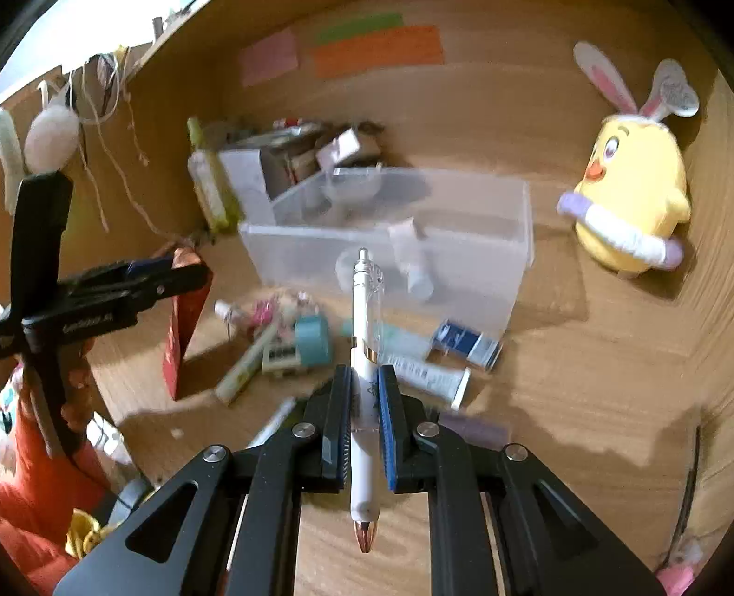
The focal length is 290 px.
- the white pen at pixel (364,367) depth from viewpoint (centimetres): 11.9
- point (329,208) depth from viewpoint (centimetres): 37.9
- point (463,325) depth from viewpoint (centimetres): 22.0
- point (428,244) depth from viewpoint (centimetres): 18.3
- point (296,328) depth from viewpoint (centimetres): 19.9
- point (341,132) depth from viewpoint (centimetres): 36.5
